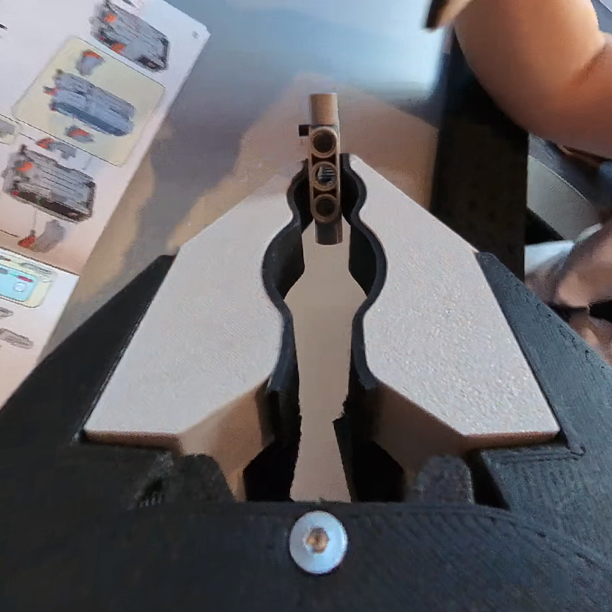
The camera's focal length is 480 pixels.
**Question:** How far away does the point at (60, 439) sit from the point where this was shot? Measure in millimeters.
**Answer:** 71 mm.

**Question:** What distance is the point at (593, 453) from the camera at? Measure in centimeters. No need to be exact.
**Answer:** 7 cm.

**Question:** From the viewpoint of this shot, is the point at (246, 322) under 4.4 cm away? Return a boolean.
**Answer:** False

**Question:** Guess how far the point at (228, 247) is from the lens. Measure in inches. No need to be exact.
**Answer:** 4 in.

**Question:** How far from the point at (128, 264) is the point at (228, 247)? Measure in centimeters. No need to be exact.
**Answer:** 19 cm.

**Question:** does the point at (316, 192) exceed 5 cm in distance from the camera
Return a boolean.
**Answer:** True

